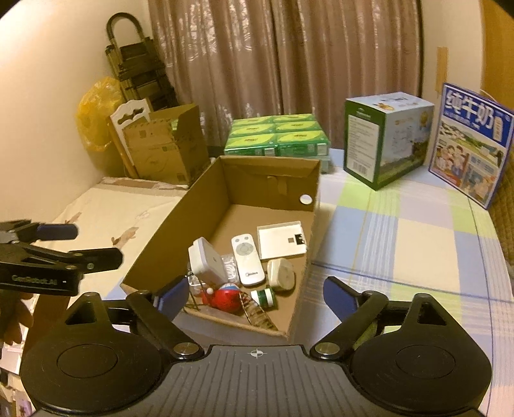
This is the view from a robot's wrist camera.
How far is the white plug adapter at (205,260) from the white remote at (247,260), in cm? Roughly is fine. 10
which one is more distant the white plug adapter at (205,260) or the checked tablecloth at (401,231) checked tablecloth
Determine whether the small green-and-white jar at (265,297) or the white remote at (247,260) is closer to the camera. small green-and-white jar
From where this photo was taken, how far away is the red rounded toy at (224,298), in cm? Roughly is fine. 33
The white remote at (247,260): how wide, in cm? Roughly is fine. 4
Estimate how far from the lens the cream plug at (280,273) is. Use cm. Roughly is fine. 36
